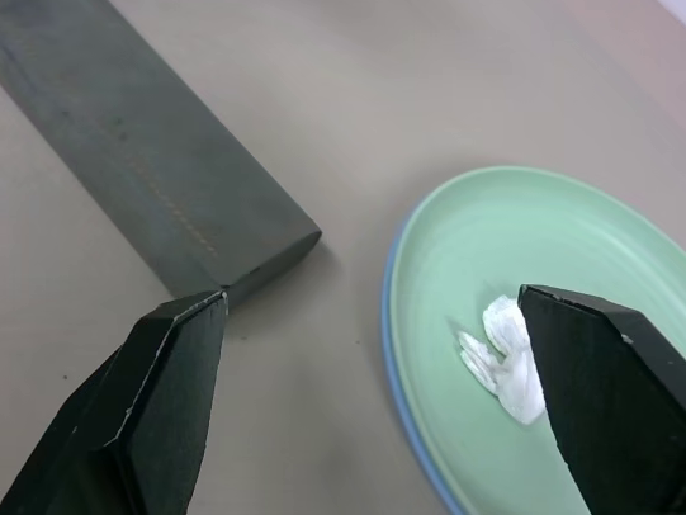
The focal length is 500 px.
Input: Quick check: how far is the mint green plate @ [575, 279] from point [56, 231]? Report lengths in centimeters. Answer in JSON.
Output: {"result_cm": 24.3}
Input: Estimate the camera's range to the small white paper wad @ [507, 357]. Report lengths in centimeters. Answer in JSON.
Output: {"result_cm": 21.9}
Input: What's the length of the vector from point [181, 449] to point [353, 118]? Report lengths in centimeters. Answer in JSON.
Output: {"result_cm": 21.9}
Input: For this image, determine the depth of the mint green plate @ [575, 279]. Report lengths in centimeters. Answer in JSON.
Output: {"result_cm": 26.6}
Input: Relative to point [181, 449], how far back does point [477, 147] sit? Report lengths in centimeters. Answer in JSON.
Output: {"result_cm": 22.5}
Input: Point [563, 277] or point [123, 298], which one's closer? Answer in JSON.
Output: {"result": "point [123, 298]"}
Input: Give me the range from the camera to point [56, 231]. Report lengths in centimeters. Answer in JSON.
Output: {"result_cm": 17.5}
